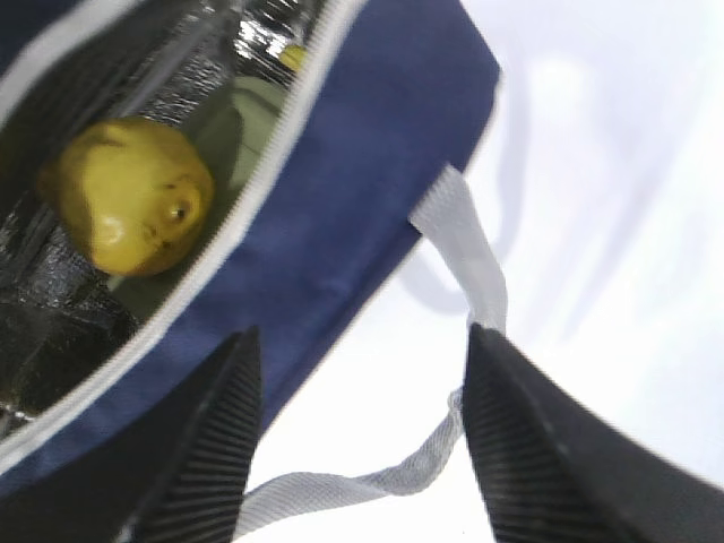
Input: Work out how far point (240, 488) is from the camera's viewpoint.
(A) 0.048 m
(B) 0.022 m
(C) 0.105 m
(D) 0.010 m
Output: C
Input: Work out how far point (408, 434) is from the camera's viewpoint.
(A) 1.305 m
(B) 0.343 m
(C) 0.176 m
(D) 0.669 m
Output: B
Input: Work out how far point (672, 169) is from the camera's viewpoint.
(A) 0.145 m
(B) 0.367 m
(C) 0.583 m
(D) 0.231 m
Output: B
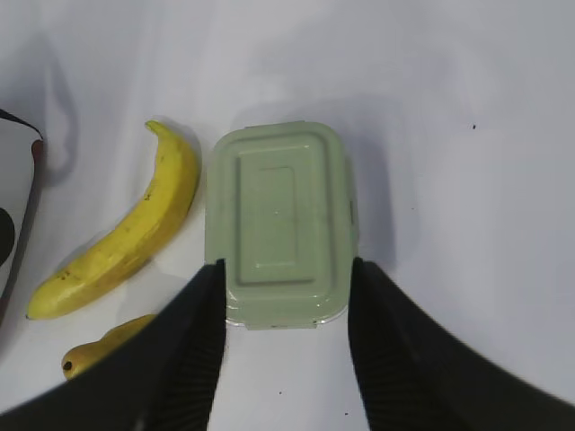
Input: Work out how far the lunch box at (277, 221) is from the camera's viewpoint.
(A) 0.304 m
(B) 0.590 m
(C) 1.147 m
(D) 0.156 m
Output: A
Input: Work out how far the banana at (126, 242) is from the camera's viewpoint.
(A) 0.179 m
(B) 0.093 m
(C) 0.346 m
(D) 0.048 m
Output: C
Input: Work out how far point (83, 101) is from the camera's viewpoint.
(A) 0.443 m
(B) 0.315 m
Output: A
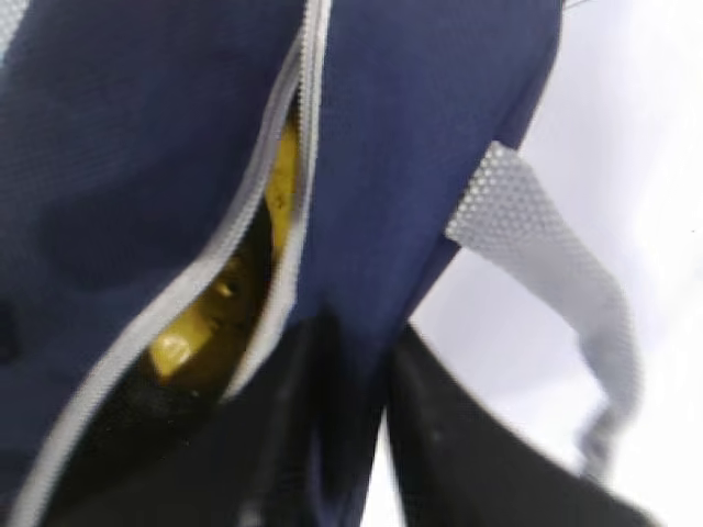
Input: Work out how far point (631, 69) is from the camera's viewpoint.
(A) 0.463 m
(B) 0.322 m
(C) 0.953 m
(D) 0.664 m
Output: B
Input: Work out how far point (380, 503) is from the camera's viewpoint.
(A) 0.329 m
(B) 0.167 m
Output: A
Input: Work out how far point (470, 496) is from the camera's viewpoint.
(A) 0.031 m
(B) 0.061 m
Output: B
